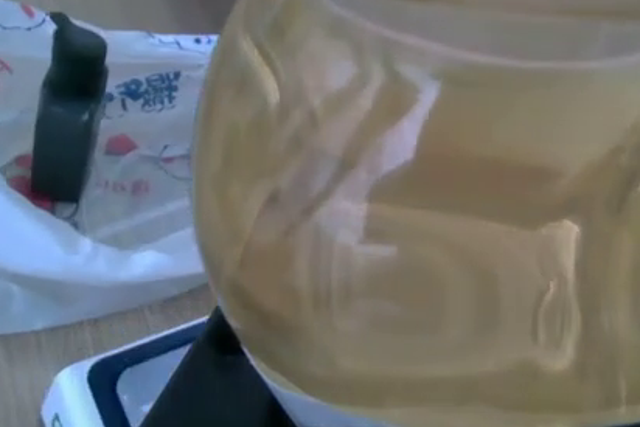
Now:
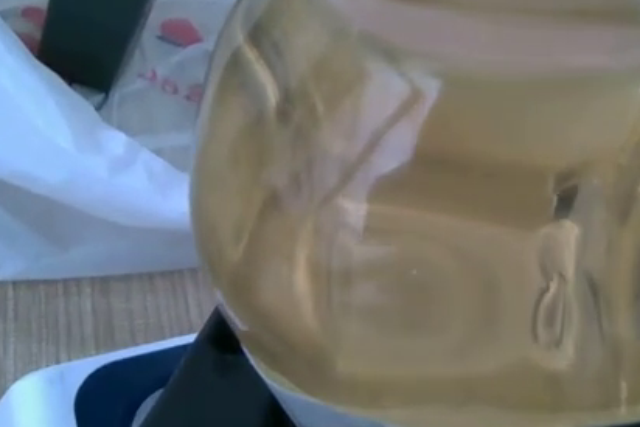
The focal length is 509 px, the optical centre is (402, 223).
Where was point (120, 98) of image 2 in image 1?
[86, 204]
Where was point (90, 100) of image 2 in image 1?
[68, 209]
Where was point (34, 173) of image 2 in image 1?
[44, 268]
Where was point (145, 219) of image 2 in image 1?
[110, 282]
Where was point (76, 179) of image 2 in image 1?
[68, 268]
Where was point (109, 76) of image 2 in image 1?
[77, 191]
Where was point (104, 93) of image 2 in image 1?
[76, 204]
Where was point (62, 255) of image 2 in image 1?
[67, 310]
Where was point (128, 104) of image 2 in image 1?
[93, 207]
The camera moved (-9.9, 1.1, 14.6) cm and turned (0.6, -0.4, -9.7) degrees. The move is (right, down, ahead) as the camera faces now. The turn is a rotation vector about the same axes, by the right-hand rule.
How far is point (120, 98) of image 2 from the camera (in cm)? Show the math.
In image 1: (86, 204)
Lens distortion: small
With the camera's turn undone = (86, 204) rotated by (-0.6, 0.4, 9.7) degrees = (98, 157)
Disparity in y = 157 - 98 = 59 px
Pixels from centre = 157 - 223 = -66 px
Depth = (focal length * move down - pixels from centre * move ahead) / disparity = (509 * 1.1 - (-66) * 14.6) / 59 = (559.9 - (-963.6)) / 59 = 1523.5 / 59 = 25.8 cm
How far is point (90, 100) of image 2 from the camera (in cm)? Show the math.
In image 1: (68, 209)
Lens distortion: small
With the camera's turn undone = (68, 209) rotated by (-0.6, 0.4, 9.7) degrees = (80, 159)
Disparity in y = 159 - 100 = 59 px
Pixels from centre = 159 - 223 = -64 px
Depth = (focal length * move down - pixels from centre * move ahead) / disparity = (509 * 1.1 - (-64) * 14.6) / 59 = (559.9 - (-934.4)) / 59 = 1494.3 / 59 = 25.3 cm
